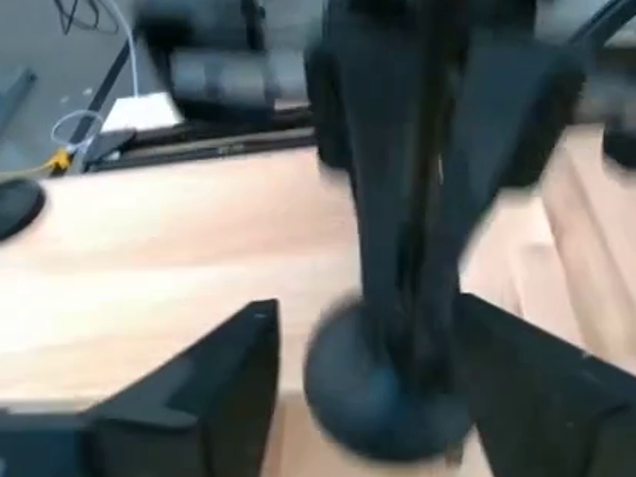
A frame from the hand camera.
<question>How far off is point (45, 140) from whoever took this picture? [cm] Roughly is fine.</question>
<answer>233cm.</answer>
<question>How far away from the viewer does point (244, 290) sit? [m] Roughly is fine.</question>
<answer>0.31m.</answer>
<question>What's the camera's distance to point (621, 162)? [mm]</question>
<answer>162mm.</answer>
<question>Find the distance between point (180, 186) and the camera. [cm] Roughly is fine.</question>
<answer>39cm.</answer>
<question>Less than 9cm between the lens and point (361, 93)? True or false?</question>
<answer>False.</answer>
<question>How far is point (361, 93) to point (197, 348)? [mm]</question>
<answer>78mm.</answer>
